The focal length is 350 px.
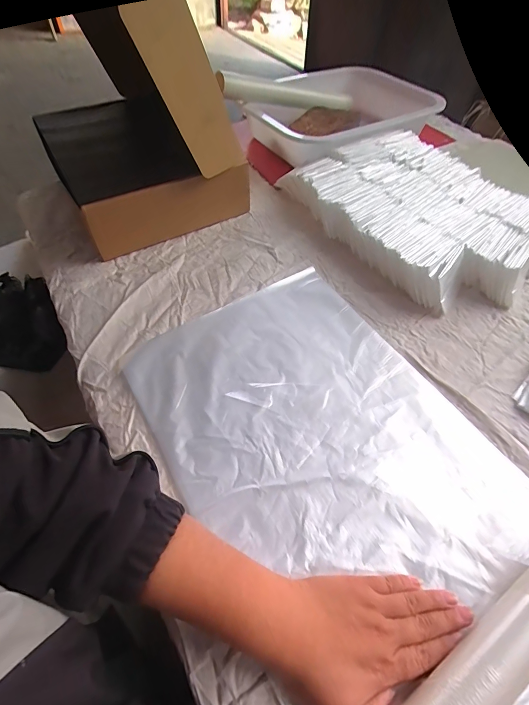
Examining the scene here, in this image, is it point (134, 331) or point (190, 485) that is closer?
point (190, 485)

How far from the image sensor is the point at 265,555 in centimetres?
30.7

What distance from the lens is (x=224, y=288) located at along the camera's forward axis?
495mm

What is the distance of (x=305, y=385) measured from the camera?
1.331 ft

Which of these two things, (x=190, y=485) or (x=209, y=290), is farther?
(x=209, y=290)

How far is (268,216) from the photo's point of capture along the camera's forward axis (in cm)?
59.7

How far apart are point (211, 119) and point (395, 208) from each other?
29.0 cm

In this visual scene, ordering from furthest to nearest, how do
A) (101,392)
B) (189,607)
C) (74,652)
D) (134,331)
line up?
1. (134,331)
2. (101,392)
3. (189,607)
4. (74,652)

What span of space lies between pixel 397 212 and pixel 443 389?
277 millimetres

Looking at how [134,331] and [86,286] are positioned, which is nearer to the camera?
[134,331]

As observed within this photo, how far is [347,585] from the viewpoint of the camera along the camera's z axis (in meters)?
0.281

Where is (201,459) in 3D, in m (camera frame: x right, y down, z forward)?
(-0.065, 0.110, 0.357)

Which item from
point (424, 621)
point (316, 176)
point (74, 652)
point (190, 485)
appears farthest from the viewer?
point (316, 176)

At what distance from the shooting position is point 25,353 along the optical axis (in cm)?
58.7

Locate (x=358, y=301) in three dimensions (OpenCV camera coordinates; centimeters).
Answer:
(13.2, -7.1, 49.0)

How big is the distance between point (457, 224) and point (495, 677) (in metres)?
0.508

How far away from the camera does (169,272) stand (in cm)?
51.1

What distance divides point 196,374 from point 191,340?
0.163ft

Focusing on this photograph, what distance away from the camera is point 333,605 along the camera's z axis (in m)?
0.266

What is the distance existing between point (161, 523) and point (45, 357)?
1.514ft

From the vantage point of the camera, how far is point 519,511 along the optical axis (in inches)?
12.74

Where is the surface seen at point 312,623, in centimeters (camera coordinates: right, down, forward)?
(3.4, 19.6, 25.2)

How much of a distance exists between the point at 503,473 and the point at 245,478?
0.855 feet
